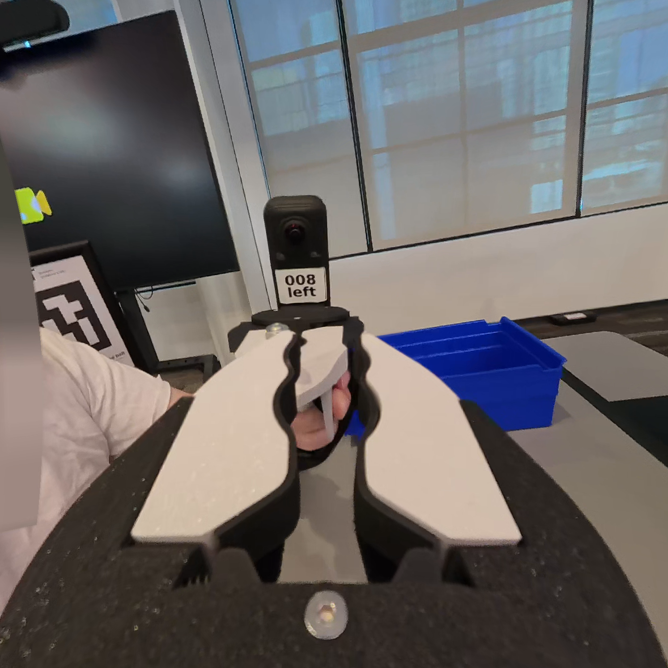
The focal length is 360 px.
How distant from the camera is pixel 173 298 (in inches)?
120.95

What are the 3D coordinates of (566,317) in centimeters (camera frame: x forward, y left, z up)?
(279.7, -175.6, 10.0)

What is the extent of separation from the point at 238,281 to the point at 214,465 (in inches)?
114.10

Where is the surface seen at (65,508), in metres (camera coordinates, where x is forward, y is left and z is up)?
(0.343, 0.272, -0.177)

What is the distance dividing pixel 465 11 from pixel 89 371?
315.4 centimetres

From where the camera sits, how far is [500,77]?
2600mm

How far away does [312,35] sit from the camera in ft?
8.48

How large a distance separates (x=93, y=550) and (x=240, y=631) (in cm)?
3.0

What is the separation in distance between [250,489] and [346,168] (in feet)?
9.86

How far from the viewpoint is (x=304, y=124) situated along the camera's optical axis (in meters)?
2.73

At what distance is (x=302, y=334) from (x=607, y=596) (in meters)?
0.19

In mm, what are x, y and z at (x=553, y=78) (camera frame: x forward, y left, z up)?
(2587, -1446, 1671)

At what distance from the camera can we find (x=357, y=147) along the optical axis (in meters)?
2.76

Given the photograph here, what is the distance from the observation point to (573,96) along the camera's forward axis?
2.61 metres

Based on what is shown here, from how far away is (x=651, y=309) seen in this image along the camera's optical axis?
2.83 metres

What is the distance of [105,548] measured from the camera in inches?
2.20

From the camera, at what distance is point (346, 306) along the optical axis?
9.862ft
